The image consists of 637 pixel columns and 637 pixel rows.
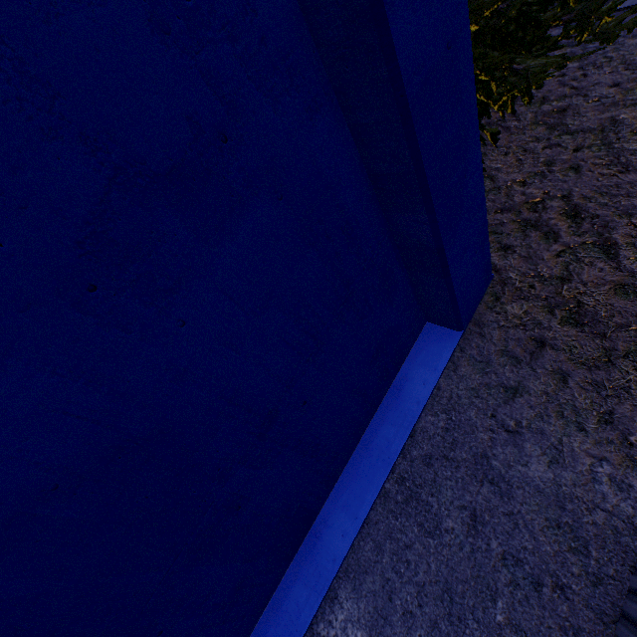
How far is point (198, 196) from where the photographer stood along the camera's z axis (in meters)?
1.75

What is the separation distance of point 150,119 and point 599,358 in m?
4.46

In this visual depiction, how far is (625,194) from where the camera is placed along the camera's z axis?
4195 mm

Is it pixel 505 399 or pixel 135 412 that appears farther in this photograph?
pixel 505 399

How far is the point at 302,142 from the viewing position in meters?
2.13

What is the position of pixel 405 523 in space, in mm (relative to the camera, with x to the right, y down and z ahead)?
(943, 2214, 3447)

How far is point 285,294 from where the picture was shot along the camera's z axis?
2.42 meters

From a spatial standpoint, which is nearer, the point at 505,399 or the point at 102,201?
the point at 102,201

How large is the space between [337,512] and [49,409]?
3.28 meters

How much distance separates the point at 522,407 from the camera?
3.50 metres

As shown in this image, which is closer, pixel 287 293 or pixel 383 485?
pixel 287 293

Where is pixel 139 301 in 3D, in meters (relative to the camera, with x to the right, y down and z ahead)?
(-0.95, -0.09, 1.69)

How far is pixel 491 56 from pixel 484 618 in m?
6.93

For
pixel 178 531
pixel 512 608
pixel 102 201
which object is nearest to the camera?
pixel 102 201

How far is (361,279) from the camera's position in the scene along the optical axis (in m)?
3.08

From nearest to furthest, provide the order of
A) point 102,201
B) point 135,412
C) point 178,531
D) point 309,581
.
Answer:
point 102,201
point 135,412
point 178,531
point 309,581

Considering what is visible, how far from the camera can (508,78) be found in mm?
4324

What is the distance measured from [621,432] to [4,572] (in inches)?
185

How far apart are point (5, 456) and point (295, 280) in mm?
1851

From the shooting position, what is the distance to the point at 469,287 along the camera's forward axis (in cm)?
386

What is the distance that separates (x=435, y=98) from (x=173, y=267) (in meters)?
2.09

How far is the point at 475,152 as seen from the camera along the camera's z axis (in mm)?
2910

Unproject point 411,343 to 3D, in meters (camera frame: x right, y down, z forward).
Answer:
(1.27, 0.35, 4.35)
